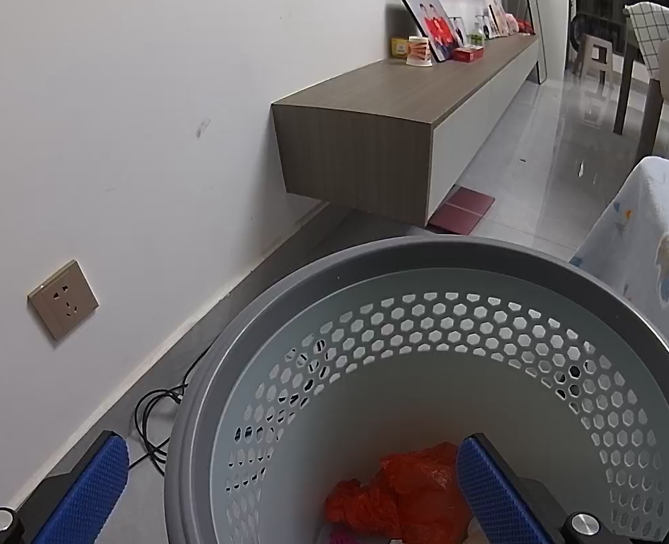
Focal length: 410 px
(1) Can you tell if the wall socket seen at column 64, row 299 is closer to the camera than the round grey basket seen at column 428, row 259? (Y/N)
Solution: N
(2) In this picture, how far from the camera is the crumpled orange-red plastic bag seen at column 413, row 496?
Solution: 29.6 cm
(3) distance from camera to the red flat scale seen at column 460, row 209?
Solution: 113.0 cm
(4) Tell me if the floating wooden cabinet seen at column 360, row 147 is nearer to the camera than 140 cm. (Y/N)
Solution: Y
